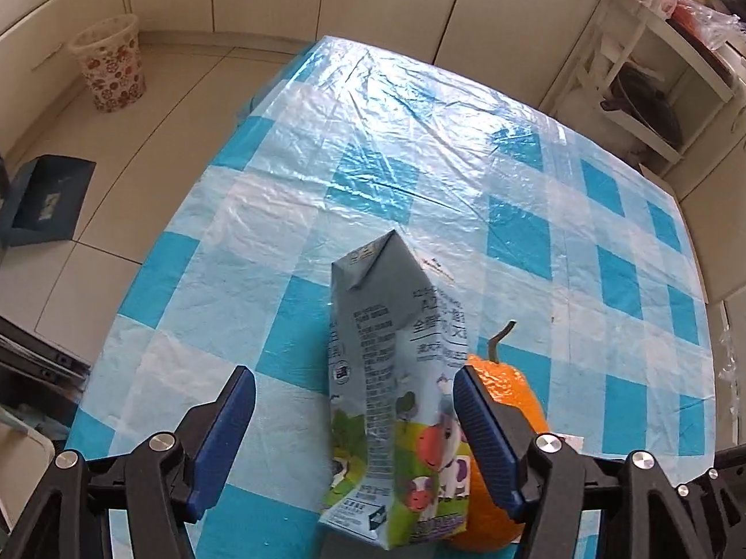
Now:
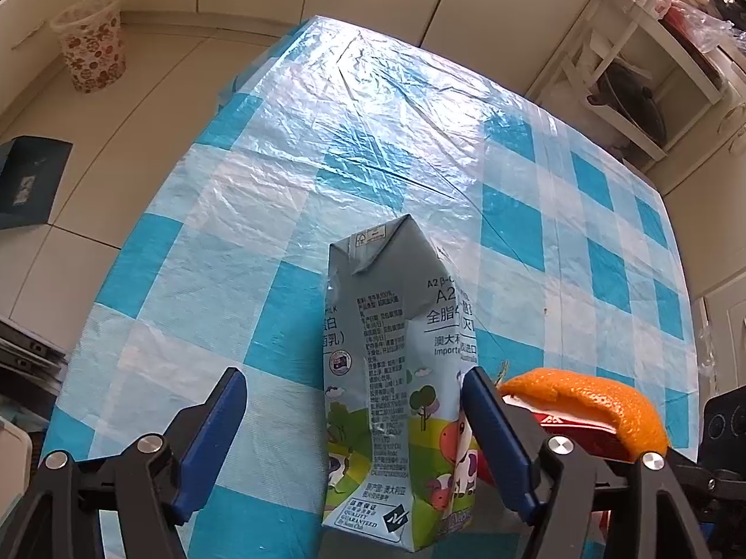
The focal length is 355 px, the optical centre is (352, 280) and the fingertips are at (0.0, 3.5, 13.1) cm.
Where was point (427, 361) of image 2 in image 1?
[410, 368]
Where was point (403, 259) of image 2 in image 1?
[391, 273]
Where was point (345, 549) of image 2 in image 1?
[343, 548]
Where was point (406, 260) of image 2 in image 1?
[394, 274]
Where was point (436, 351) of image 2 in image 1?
[418, 358]
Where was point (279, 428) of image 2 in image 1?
[285, 430]
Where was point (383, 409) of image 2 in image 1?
[377, 415]
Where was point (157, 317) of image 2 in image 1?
[174, 327]
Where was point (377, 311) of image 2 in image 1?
[371, 323]
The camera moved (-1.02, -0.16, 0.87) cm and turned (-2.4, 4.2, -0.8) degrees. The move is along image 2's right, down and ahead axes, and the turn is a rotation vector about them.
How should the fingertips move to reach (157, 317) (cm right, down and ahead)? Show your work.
In image 1: (174, 327)
Lens distortion: too large to triangulate
Depth by eye ~ 14.6 cm
Right of the camera ~ -9.0 cm
Down from the camera ~ 1.8 cm
Offset = (right, down, depth) - fingertips = (-9.0, 1.8, 14.6) - (0.0, 3.5, 13.1) = (-9.0, -1.7, 1.5) cm
Would the fingertips close on that exact spot? no
